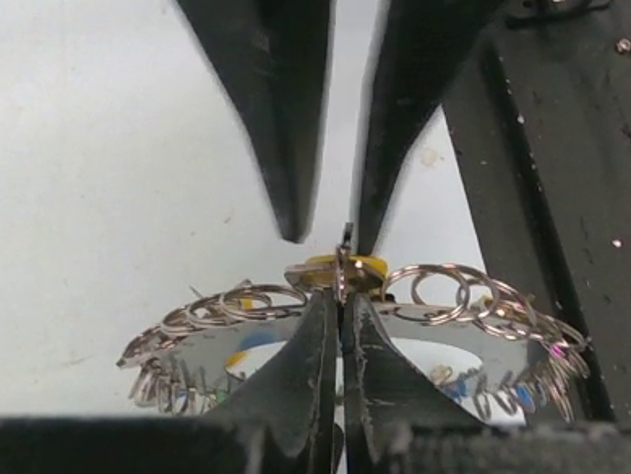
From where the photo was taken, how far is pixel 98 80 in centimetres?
41.1

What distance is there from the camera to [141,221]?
1.221 ft

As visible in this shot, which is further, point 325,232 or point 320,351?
point 325,232

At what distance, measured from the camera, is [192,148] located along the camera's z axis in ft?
1.27

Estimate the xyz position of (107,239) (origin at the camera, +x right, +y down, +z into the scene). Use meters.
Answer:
(-0.119, 0.001, 0.370)

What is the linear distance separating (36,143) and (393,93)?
1.136ft

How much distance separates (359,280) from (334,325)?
1.17 inches

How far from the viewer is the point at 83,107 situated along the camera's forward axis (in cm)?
40.4

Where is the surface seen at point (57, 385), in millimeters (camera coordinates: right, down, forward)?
(-136, 78, 341)

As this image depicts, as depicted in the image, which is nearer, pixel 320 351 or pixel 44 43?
pixel 320 351

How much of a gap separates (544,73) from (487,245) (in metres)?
0.12

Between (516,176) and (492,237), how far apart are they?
43mm

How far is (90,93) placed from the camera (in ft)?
1.34

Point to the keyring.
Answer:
[480,305]

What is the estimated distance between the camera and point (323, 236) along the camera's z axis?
1.178 feet

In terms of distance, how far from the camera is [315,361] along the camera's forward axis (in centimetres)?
9.9

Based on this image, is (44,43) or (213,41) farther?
(44,43)

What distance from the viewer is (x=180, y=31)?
419 millimetres
